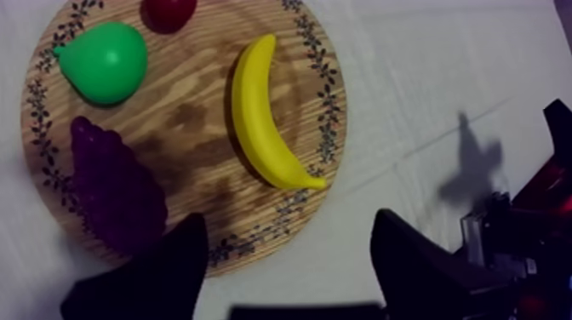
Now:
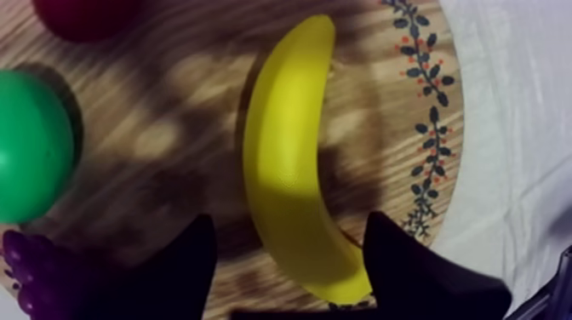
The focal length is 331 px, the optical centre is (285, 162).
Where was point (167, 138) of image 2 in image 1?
[190, 86]
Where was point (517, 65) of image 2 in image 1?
[382, 73]
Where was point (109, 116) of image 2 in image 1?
[160, 71]
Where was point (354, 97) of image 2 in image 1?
[284, 77]
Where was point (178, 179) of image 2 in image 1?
[192, 108]
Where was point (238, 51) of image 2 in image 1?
[230, 50]
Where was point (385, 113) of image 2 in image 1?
[300, 86]
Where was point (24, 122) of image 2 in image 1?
[139, 41]
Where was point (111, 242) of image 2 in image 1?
[141, 146]
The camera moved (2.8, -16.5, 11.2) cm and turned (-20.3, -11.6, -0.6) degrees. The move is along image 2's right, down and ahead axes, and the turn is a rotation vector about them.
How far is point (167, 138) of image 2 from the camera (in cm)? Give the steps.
In image 1: (190, 86)
Lens distortion: too large to triangulate
Depth by eye ≈ 16.0 cm
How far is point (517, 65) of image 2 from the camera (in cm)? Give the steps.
In image 1: (382, 73)
Lens distortion: too large to triangulate
Depth by eye ≈ 18.7 cm
